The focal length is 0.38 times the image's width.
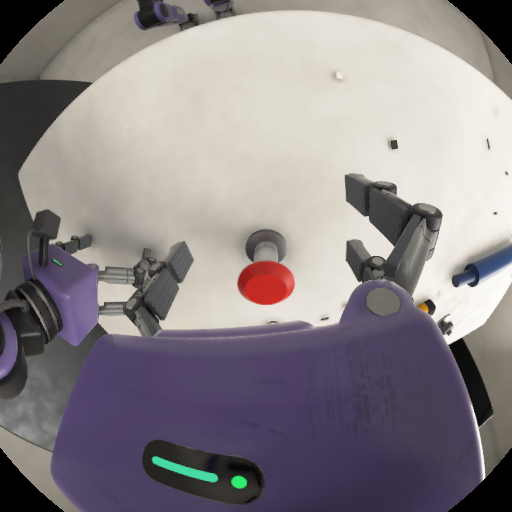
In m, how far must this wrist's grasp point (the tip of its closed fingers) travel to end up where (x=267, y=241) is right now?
0.083

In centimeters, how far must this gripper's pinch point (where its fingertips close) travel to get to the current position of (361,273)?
7.8

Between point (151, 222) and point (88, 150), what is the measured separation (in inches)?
5.98

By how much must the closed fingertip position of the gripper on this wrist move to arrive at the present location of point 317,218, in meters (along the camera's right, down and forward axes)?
(0.067, -0.029, 0.073)

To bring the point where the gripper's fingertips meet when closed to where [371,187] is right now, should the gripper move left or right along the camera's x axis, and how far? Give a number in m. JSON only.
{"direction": "right", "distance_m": 0.059}

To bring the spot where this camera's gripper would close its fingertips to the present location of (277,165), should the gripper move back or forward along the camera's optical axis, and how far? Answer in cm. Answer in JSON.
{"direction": "forward", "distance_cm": 4.1}

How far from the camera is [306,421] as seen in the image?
0.018 meters

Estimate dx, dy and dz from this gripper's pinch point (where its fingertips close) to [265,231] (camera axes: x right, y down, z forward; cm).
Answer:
(0.5, -1.3, 8.0)

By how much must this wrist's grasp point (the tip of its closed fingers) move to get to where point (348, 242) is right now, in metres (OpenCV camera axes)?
(0.067, 0.005, -0.005)

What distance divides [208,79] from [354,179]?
0.576 ft

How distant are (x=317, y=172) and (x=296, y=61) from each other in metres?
0.128

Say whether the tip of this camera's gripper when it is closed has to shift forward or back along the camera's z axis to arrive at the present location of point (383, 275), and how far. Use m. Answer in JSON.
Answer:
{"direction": "back", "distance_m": 0.100}

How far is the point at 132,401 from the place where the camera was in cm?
2.3

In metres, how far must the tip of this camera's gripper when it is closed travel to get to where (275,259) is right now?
0.064

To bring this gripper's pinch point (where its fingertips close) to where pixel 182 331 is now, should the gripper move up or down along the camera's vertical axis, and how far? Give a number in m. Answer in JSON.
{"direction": "down", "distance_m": 0.036}

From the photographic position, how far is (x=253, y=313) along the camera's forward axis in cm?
31.9

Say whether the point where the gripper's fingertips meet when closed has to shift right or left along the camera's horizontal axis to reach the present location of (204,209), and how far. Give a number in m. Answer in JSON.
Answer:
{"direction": "left", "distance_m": 0.068}

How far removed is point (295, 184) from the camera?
0.650 feet

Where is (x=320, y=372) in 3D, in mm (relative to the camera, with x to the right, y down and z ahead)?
(10, 17, 24)

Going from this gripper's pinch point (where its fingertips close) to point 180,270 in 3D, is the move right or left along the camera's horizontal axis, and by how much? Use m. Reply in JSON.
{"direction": "left", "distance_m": 0.063}
